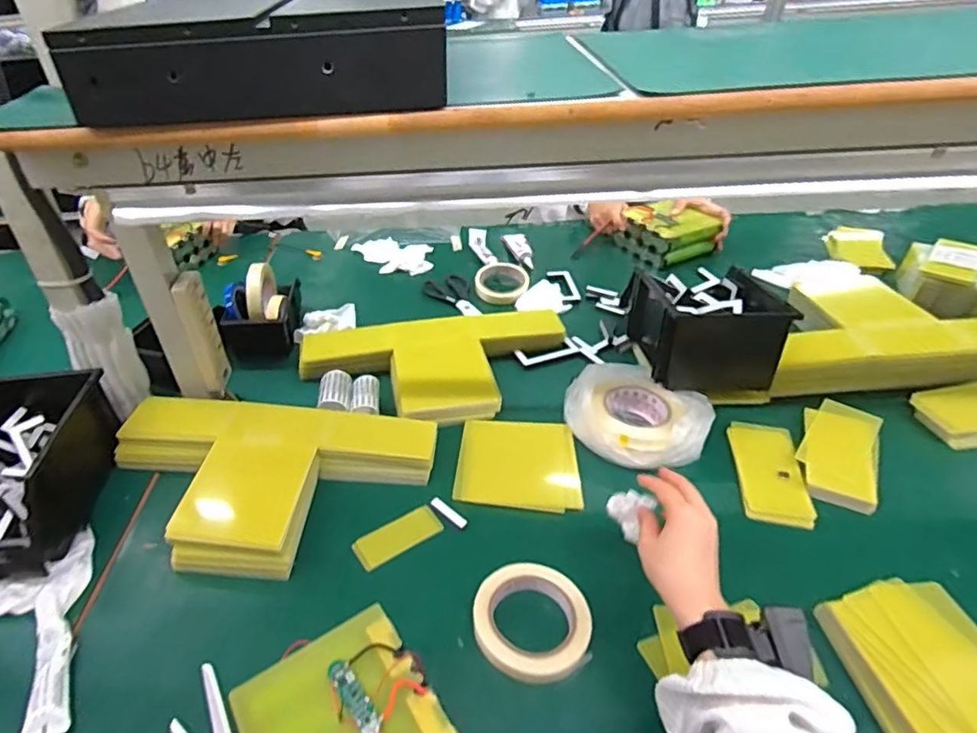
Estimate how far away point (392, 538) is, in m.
0.66
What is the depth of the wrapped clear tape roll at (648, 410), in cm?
75.4
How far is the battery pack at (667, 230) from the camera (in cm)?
112.2
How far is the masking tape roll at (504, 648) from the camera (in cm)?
56.1
